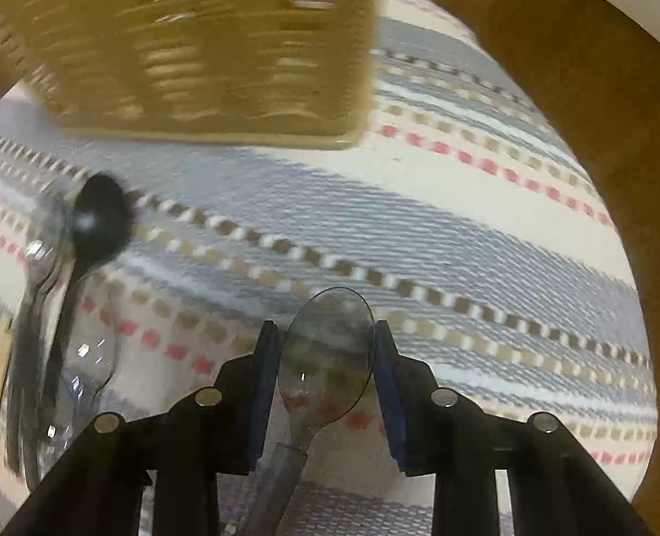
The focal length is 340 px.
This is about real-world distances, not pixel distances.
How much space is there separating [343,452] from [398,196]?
0.403 feet

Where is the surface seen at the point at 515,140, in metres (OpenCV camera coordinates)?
(0.115, -0.077, 0.178)

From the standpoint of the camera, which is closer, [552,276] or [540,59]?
[552,276]

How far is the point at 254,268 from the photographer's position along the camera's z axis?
0.512 ft

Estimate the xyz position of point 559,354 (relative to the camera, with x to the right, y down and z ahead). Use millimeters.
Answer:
(123, 48, 150)

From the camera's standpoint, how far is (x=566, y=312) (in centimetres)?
15.5

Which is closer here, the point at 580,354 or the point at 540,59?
the point at 580,354

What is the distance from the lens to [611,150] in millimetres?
368

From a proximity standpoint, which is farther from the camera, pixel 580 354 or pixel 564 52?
pixel 564 52

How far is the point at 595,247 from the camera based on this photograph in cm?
16.5

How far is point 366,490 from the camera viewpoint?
0.409 ft

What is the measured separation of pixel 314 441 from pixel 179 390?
0.066 meters

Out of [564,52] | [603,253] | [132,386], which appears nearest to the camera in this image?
[132,386]

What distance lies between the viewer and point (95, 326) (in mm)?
147

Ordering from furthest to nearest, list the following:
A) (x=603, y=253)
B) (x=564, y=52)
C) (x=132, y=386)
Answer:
(x=564, y=52) > (x=603, y=253) > (x=132, y=386)

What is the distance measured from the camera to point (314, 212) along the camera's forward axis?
0.164m

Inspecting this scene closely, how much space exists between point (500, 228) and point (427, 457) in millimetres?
134

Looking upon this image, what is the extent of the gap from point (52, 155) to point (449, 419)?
0.266 meters

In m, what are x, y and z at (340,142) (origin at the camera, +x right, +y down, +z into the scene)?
(0.006, -0.066, 0.172)

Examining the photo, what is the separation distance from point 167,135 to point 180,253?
0.241 ft

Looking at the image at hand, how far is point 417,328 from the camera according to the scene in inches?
5.96

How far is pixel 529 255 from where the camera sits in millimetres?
162

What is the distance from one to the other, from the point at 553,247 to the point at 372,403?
13.0 centimetres
